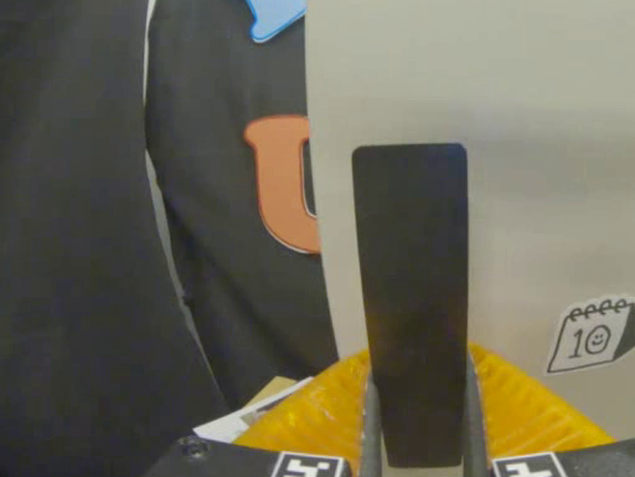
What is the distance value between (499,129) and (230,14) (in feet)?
2.83

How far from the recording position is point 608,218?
0.395 ft

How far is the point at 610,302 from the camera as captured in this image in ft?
0.42

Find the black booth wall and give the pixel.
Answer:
(11, 211)

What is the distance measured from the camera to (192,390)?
3.329ft

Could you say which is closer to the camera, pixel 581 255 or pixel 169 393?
pixel 581 255

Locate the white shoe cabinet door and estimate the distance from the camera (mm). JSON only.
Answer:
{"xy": [607, 150], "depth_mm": 113}

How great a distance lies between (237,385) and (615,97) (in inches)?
43.83

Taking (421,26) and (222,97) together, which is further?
(222,97)

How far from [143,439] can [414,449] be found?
1.04m

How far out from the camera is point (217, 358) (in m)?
1.03

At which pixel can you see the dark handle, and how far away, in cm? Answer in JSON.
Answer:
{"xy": [412, 301], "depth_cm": 11.5}

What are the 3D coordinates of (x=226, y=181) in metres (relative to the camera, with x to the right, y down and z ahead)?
(-0.199, -0.132, 0.850)

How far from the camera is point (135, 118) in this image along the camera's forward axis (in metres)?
0.86

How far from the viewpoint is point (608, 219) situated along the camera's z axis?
12.0cm

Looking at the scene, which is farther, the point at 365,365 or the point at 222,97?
the point at 222,97

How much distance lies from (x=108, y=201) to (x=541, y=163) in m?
0.90

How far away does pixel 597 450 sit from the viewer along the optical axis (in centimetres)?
5.7

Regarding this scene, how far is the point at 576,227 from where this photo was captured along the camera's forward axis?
12.6 cm

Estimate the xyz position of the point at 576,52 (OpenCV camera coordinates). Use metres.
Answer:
(0.086, -0.074, 0.105)
